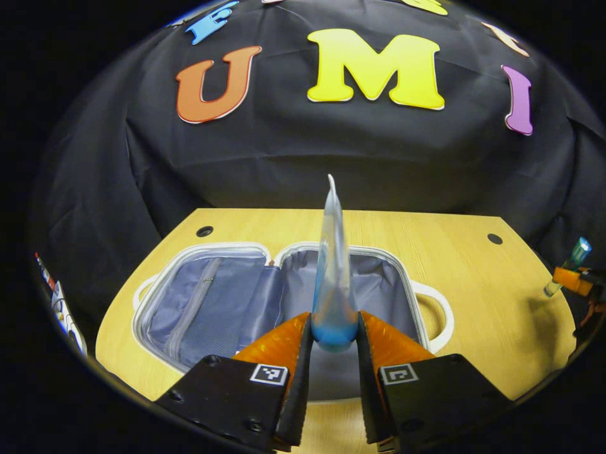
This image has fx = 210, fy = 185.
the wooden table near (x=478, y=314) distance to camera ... 210 millimetres
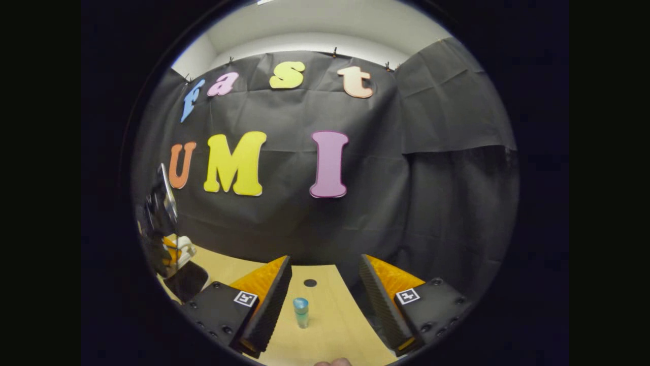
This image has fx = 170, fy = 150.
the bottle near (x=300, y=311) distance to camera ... 313 millimetres
